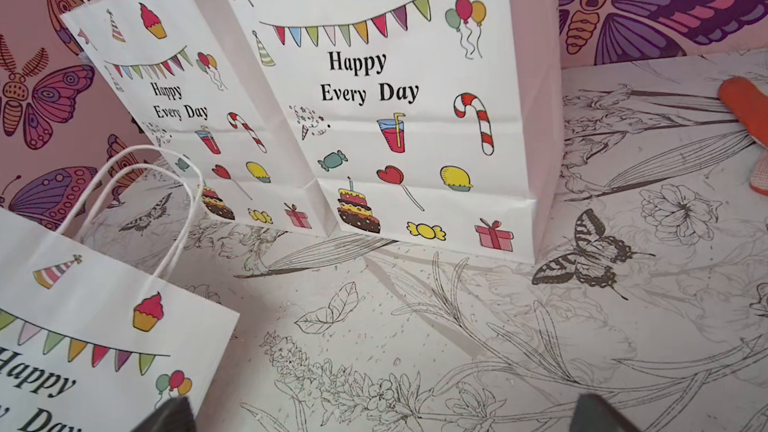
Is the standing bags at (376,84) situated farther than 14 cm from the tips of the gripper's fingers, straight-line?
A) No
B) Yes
B) Yes
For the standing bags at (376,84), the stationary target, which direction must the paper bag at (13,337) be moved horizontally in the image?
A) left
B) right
B) right
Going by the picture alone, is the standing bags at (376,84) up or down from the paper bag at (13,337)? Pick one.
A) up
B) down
A) up
